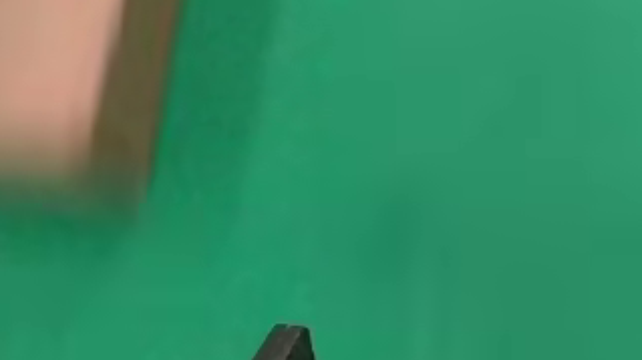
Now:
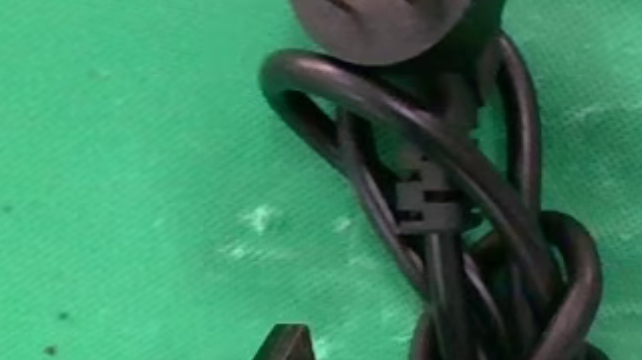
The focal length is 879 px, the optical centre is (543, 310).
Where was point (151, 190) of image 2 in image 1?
out of view
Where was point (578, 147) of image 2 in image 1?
out of view
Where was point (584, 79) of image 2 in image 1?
out of view
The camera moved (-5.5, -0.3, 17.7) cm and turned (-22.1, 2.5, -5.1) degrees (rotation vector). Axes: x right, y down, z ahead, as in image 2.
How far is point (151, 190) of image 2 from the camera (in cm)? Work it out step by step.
Same point in image 1: out of view, so can't triangulate
Depth by eye ≈ 17.7 cm
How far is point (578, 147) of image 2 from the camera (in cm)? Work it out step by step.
Same point in image 1: out of view, so can't triangulate
Depth by eye ≈ 17.5 cm
